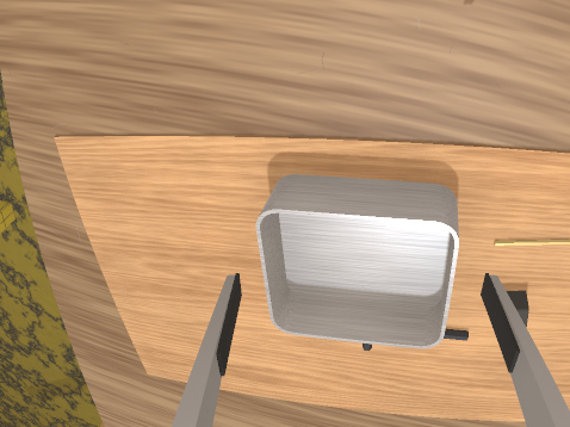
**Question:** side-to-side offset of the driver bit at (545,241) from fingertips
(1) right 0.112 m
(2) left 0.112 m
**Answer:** (1) right 0.112 m

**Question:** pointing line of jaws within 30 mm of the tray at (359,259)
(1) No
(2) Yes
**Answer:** (1) No

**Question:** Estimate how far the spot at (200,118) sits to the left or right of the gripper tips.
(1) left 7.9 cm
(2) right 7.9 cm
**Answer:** (1) left 7.9 cm

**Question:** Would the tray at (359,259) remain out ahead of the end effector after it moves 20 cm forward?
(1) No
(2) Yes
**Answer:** (1) No

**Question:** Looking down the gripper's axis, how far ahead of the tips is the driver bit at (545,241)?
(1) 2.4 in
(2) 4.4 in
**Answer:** (2) 4.4 in

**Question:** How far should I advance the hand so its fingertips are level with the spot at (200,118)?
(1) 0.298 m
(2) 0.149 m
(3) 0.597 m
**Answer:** (2) 0.149 m

